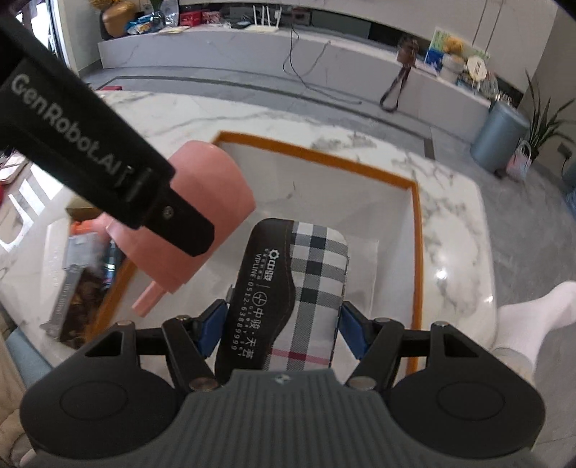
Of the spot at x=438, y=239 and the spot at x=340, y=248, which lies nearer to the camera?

Pretty sure it's the spot at x=340, y=248.

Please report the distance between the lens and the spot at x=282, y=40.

Maybe 128.3 centimetres.

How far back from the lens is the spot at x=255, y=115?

49.2 centimetres from the camera.

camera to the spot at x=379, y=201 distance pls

It's 28.6 centimetres away.

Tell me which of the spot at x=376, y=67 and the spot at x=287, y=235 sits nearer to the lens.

The spot at x=287, y=235.

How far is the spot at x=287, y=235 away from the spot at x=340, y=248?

Around 2.8 centimetres, point to point.

